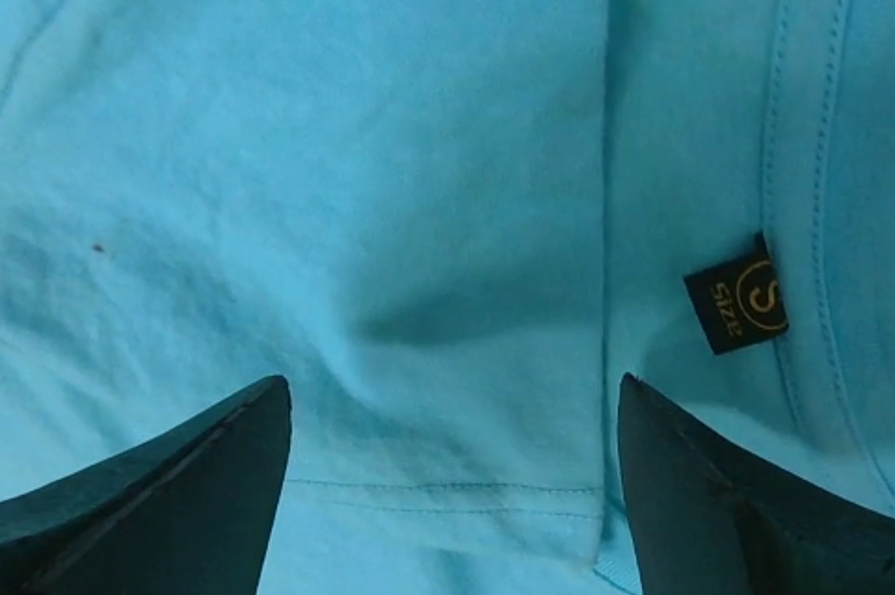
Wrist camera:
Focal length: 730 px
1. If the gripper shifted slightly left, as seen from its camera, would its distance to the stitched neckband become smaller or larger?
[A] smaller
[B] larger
B
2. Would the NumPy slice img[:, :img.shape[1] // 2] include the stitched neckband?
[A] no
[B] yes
A
